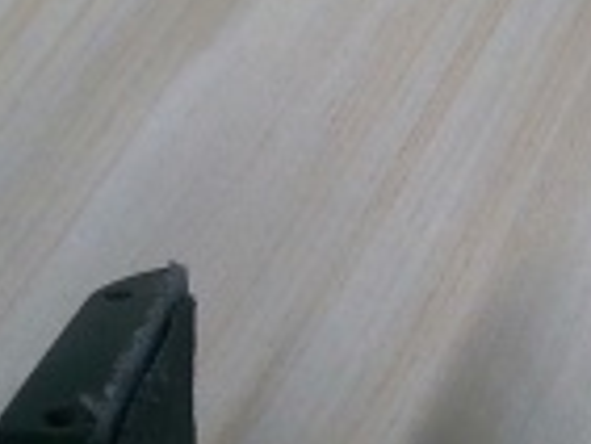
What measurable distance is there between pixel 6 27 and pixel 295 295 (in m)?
0.064

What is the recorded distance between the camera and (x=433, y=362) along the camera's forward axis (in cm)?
12.8

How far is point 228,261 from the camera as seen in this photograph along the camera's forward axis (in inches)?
5.26

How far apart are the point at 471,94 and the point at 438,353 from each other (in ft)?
0.149

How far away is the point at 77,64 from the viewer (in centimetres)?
14.7

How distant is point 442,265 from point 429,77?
3.4 centimetres

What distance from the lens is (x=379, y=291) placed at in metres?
0.133

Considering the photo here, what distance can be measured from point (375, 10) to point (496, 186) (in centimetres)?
3.8

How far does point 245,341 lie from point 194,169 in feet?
0.094

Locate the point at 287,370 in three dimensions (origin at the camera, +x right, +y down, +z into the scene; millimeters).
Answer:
(-1, 21, 127)

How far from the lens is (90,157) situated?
0.140 meters

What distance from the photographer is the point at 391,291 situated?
13.3cm

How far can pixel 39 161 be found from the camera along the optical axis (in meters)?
0.139

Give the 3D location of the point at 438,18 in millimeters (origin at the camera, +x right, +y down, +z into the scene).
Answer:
(24, -34, 156)

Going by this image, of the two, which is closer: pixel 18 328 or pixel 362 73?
pixel 18 328

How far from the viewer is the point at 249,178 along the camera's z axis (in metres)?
0.140

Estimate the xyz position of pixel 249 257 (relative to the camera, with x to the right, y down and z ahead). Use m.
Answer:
(-0.007, 0.005, 0.134)

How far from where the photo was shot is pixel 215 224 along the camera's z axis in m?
0.136

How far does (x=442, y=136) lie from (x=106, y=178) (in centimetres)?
5.2
